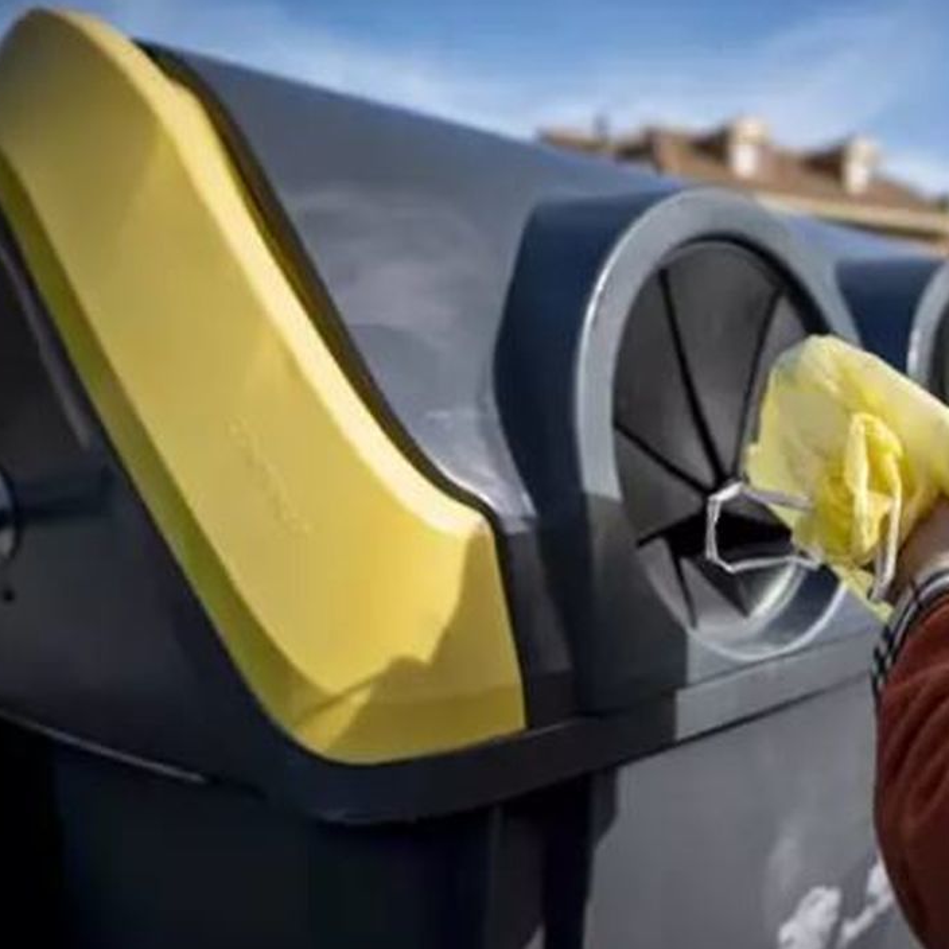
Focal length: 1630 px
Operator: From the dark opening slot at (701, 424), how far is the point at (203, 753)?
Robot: Approx. 65 centimeters
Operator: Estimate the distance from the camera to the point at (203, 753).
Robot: Approx. 152 centimeters
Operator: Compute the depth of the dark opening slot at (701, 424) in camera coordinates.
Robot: Approx. 184 centimeters
